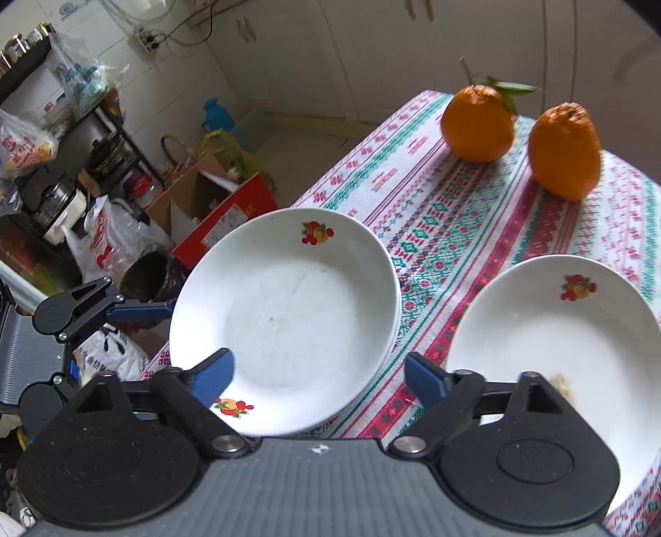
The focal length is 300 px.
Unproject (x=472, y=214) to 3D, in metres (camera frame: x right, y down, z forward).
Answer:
(0.136, -0.062, 0.247)

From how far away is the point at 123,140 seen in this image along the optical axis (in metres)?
1.074

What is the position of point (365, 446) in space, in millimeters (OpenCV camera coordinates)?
(9, 33, 55)

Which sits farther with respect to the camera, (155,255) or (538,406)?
(155,255)

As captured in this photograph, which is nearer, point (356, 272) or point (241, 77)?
point (356, 272)

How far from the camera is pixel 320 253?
25.4 cm

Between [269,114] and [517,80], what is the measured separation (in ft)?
4.255

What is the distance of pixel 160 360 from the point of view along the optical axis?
26.7 cm

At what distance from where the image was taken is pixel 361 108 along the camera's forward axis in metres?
1.119

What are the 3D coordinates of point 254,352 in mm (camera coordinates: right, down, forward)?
(-51, 54, 235)

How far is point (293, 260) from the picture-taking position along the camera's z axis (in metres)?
0.262

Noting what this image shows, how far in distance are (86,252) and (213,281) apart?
105.8 cm

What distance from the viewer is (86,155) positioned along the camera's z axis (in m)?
1.084

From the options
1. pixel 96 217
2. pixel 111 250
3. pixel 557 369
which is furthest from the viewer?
pixel 111 250

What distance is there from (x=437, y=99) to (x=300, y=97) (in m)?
1.145

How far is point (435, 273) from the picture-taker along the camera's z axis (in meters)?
0.231

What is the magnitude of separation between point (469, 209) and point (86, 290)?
352 mm

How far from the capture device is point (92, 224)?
82.6 centimetres

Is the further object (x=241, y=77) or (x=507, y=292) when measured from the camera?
(x=241, y=77)

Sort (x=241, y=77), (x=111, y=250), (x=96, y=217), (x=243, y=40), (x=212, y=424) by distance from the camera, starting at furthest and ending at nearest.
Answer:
(x=241, y=77) → (x=243, y=40) → (x=111, y=250) → (x=96, y=217) → (x=212, y=424)

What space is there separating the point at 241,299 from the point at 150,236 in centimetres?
91.5

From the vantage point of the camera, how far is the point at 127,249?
93.7 cm

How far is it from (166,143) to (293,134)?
67.8cm
